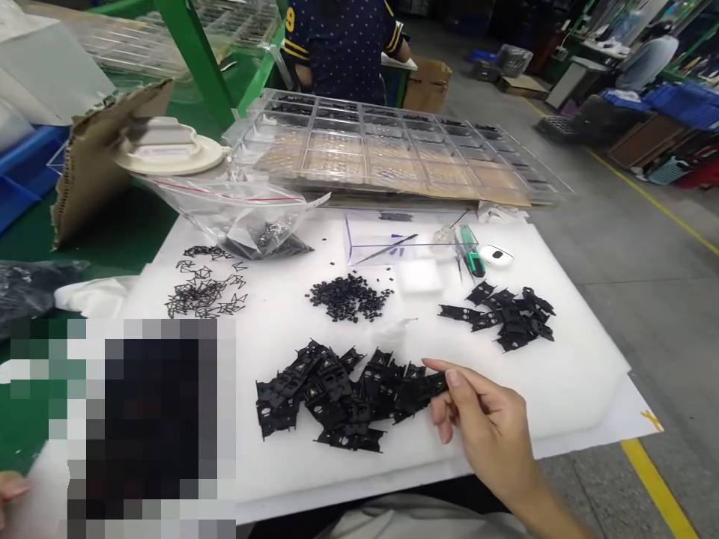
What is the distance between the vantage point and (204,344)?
238 mm

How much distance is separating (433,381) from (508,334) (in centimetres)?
13.1

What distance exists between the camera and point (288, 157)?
1.205 feet

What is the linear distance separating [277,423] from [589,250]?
1.930 m

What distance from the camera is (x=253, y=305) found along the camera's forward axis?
0.292m

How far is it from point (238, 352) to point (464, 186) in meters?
0.423

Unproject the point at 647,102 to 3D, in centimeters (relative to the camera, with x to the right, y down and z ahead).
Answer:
(238.9, -185.9, 164.2)

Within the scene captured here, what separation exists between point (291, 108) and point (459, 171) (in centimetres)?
36.5

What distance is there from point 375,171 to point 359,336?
12.30 inches

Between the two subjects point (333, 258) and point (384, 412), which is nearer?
point (384, 412)

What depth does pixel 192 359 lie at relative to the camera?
23.5 cm

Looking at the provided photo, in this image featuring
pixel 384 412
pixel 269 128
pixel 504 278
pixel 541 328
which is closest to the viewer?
pixel 384 412

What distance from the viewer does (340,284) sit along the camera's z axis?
30.5 cm

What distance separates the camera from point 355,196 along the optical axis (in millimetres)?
417

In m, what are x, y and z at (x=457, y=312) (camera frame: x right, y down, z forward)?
(0.125, 0.073, 0.292)

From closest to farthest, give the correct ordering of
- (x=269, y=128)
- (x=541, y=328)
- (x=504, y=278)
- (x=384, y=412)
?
(x=384, y=412) → (x=541, y=328) → (x=504, y=278) → (x=269, y=128)

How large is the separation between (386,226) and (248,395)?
0.321m

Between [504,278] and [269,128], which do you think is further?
[269,128]

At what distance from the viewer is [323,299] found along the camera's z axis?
29.3 cm

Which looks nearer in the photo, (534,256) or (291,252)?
(291,252)

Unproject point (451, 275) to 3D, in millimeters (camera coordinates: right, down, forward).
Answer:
(134, 11, 330)

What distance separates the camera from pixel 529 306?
0.287m

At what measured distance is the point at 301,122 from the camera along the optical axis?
1.530ft
